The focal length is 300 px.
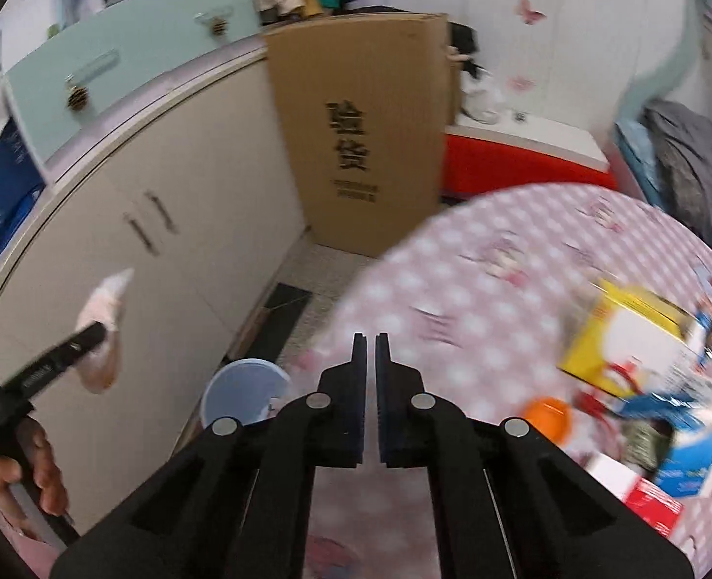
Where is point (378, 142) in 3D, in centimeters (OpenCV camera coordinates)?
(5.7, -38.9, 73.0)

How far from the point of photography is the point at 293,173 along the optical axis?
37.00 inches

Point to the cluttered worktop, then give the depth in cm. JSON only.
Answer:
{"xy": [466, 278], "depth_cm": 19.7}

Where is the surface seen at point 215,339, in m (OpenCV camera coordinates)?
(-0.420, 0.154, 0.825)

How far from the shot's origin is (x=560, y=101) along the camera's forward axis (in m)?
0.891

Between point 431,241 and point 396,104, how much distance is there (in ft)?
1.872

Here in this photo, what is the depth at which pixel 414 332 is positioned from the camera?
0.588 feet

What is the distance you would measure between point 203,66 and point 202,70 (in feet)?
0.039

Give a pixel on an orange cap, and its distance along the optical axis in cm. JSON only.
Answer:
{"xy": [546, 417], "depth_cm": 13.5}

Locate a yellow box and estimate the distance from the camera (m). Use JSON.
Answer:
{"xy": [622, 341], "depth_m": 0.120}

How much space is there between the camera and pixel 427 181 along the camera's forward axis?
779 mm

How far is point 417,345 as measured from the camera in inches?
6.85

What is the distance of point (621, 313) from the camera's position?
0.117 m

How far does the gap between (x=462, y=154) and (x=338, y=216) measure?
0.529 m

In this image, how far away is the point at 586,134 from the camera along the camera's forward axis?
901 millimetres

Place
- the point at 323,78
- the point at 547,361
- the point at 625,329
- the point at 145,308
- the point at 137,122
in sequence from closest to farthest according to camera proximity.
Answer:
1. the point at 625,329
2. the point at 547,361
3. the point at 137,122
4. the point at 145,308
5. the point at 323,78

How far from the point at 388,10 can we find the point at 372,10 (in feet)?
0.212

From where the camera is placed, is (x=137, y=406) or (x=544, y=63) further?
(x=544, y=63)

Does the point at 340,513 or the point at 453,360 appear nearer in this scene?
the point at 340,513

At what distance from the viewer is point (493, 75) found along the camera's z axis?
3.100 feet
